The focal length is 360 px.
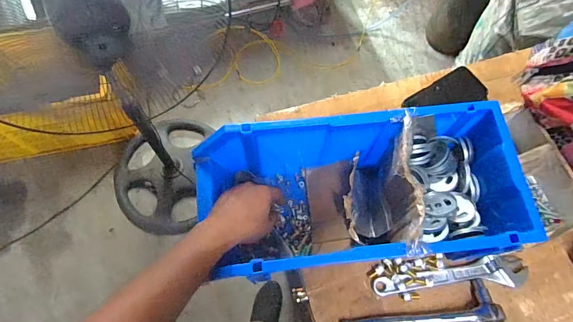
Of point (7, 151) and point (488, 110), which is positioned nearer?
point (488, 110)

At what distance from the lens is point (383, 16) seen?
5.880 ft

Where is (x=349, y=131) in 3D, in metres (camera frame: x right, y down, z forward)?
(0.094, -0.043, 0.532)

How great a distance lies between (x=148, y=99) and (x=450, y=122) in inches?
53.99

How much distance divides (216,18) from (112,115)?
2.032ft

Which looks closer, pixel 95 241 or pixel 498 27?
pixel 498 27

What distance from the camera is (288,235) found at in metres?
0.59

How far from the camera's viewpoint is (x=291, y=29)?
1747mm

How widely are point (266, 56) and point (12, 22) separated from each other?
107.2 centimetres

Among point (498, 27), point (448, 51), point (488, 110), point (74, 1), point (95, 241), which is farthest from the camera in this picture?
point (448, 51)

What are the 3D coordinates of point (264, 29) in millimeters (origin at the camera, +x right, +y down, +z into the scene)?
(-102, -617, 1688)

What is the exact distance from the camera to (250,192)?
506 mm

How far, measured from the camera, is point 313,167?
2.073 feet

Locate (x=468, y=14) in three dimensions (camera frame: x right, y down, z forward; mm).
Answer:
(757, -611, 1494)

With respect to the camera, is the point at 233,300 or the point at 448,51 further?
the point at 448,51

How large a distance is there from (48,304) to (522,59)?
1614 millimetres

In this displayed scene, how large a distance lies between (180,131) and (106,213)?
1.492 ft

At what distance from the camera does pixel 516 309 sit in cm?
57.8

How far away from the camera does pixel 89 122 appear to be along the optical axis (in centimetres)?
148.7

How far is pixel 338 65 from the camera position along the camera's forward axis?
66.95 inches

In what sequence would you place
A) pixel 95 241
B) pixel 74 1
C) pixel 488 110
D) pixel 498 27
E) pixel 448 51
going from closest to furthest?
1. pixel 488 110
2. pixel 74 1
3. pixel 498 27
4. pixel 95 241
5. pixel 448 51

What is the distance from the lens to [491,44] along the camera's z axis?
4.032ft

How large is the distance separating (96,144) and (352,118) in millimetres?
1340
